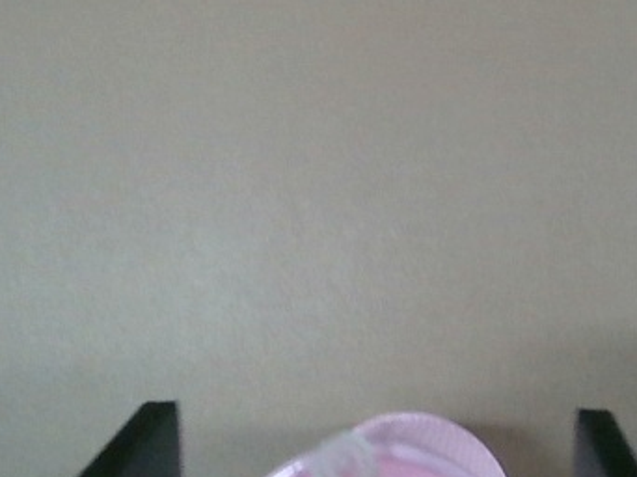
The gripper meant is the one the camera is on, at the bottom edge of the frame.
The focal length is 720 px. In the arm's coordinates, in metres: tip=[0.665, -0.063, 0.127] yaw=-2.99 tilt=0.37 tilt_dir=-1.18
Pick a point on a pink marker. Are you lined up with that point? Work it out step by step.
Pink marker: at (345, 472)
Where the gripper would land: (395, 444)
Gap right in the image ≈ -0.011 m
Gap up in the image ≈ -0.006 m
Image right, in the arm's axes = (cos(yaw), sin(yaw)) = (cos(-2.99), sin(-2.99)) = (-0.989, -0.151)
Image up, in the arm's axes = (-sin(yaw), cos(yaw)) = (0.151, -0.989)
Move = gap right × image right + gap up × image up = -0.011 × (-0.989, -0.151) + (-0.006) × (0.151, -0.989) = (0.010, 0.008) m
New position = tip + move = (0.665, -0.063) + (0.010, 0.008) = (0.675, -0.055) m
Distance to move = √(0.010² + 0.008²) = 0.013 m
Lined up (within 0.02 m)? 0.013 < 0.02, so yes
